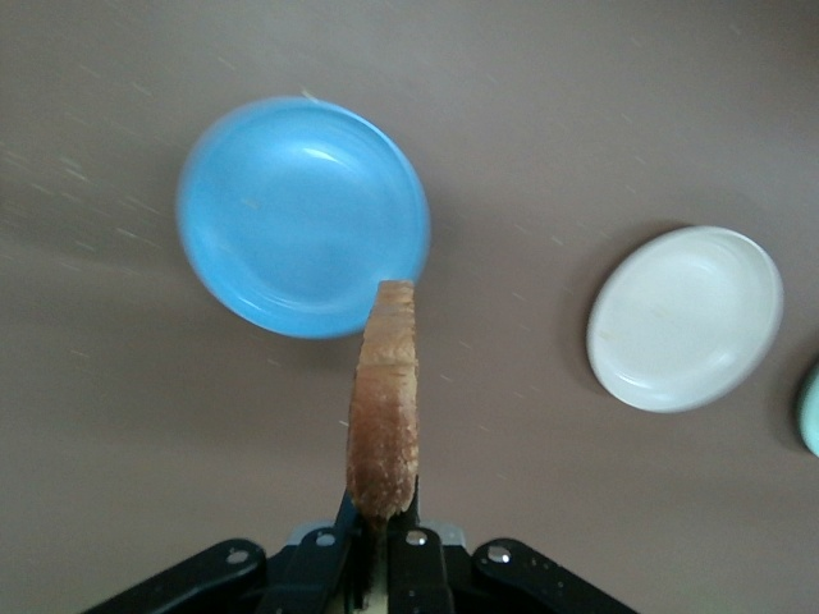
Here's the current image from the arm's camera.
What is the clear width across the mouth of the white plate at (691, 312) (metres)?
0.188
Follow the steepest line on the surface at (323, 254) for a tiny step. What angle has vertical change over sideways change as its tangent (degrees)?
1
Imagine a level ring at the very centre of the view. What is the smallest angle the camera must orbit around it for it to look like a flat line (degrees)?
67
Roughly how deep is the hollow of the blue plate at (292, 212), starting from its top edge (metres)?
0.017
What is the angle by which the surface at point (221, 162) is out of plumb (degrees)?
65
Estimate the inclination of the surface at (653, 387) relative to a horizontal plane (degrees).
22
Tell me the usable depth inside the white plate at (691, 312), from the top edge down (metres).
0.015
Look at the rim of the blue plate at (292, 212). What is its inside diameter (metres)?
0.188
